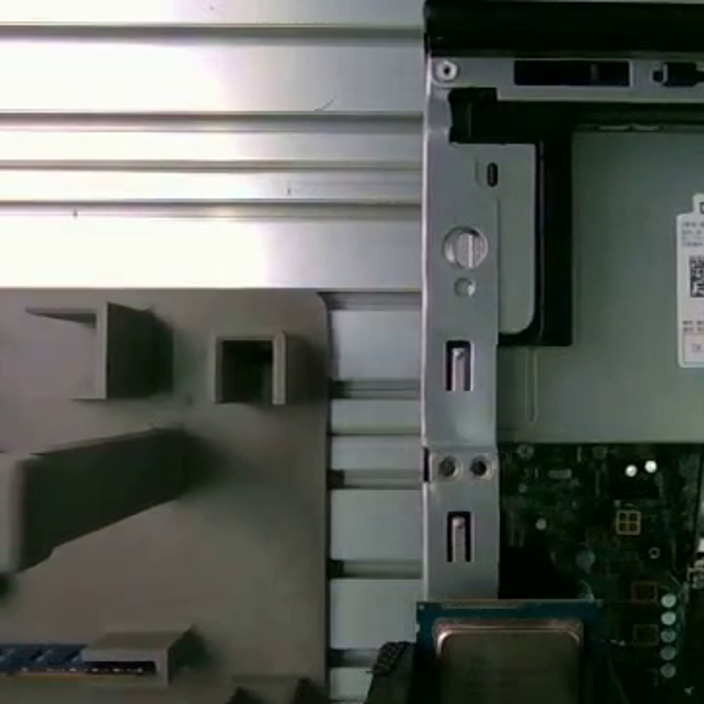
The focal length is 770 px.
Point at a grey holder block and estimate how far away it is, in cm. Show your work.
Location: (131, 339)
Opposite edges: (96, 311), (103, 400)
Size in pixels = sqrt((103 - 96)^2 + (400 - 311)^2) = 89 px
Physical size ≈ 3.5 cm
Depth = focal length * physical size / size in pixels = 770 * 3.5 / 89 = 30.3 cm
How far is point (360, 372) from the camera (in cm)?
34.4
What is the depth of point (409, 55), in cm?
34.6
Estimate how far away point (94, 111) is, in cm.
34.4
